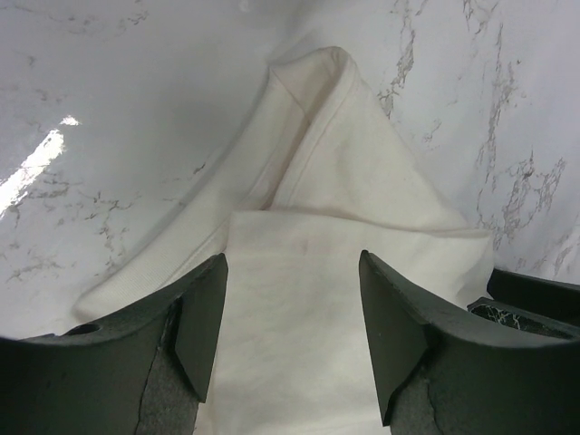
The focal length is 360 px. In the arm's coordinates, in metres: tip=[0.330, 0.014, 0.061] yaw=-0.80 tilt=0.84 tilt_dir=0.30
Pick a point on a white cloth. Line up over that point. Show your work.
White cloth: at (319, 160)
Spot straight below the gripper: (257, 244)
Offset right in the picture ≈ 0.030 m
Offset up in the picture ≈ 0.043 m
Picture right, in the arm's axes = (cos(yaw), sin(yaw)) = (cos(-0.80), sin(-0.80)) = (0.697, -0.717)
Picture up, in the arm's axes = (-sin(yaw), cos(yaw)) = (0.717, 0.697)
Move = offset right · picture right + offset up · picture up = 0.030 · (0.697, -0.717) + 0.043 · (0.717, 0.697) = (0.052, 0.008) m
New position = tip + move = (0.330, 0.014) + (0.052, 0.008) = (0.382, 0.022) m
Distance to move = √(0.052² + 0.008²) = 0.053 m
Lined up before the move (within 0.02 m)? 0.053 ≥ 0.02, so no
